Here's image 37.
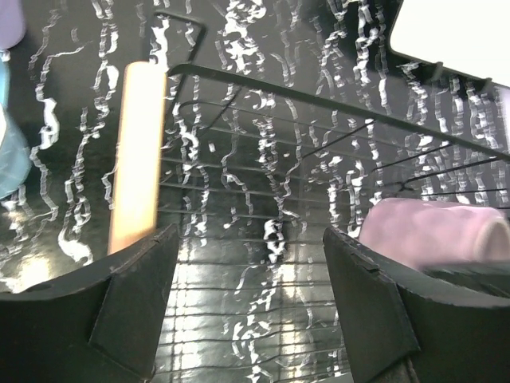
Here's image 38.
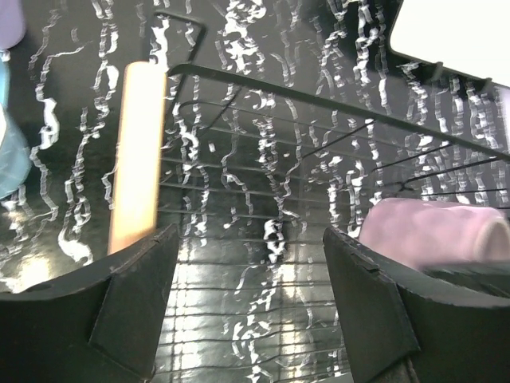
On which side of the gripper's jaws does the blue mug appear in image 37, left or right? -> left
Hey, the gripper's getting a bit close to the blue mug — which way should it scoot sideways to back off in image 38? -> right
